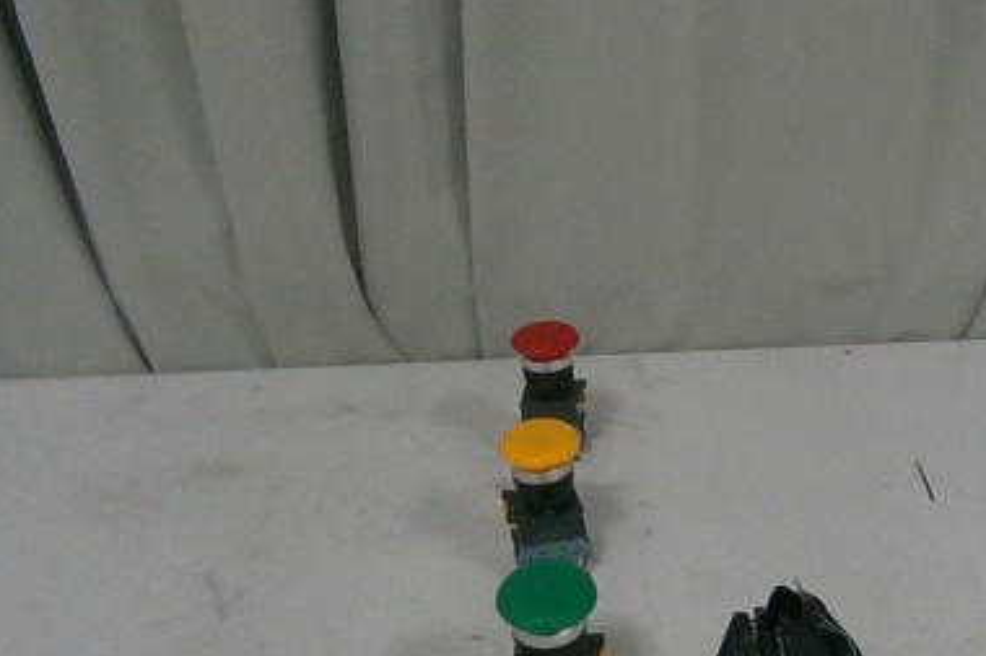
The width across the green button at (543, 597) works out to 38 mm.
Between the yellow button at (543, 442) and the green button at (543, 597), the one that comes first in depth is the green button.
